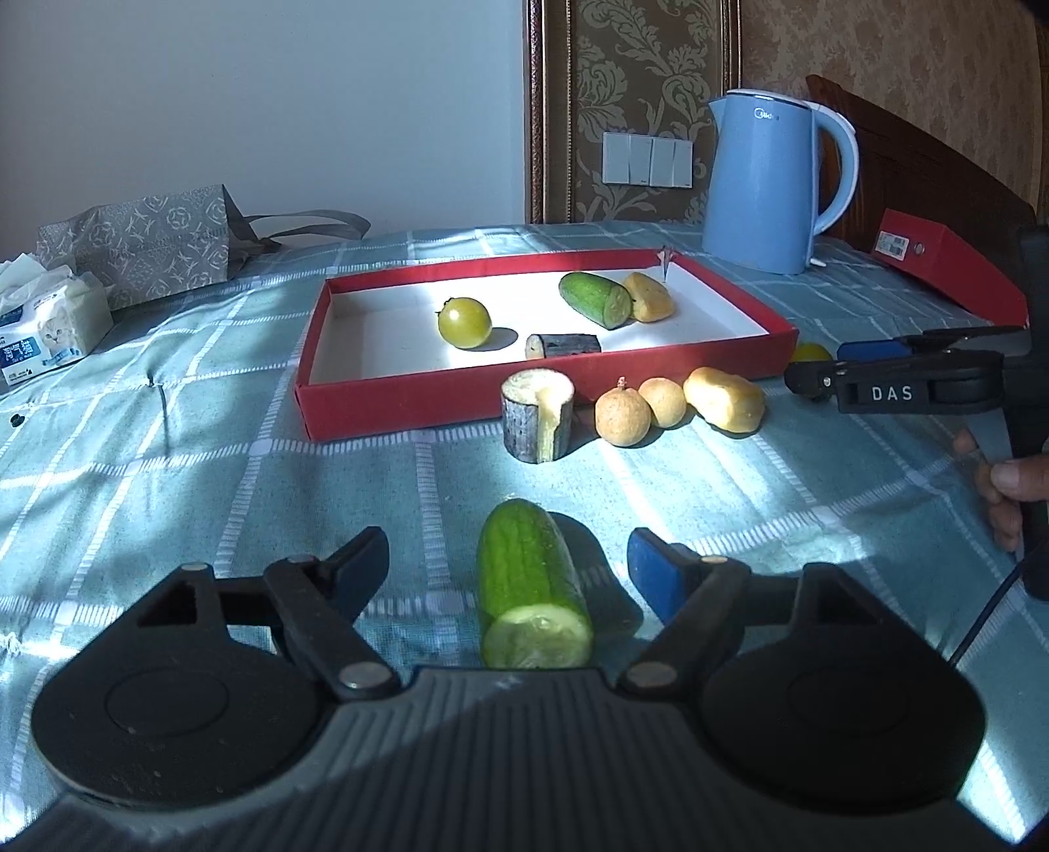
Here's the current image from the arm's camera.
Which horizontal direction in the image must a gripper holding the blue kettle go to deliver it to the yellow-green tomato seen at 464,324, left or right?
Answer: left
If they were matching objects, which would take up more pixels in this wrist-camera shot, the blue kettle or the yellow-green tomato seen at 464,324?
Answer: the yellow-green tomato
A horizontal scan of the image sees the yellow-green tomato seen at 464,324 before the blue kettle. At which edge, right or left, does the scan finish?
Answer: right
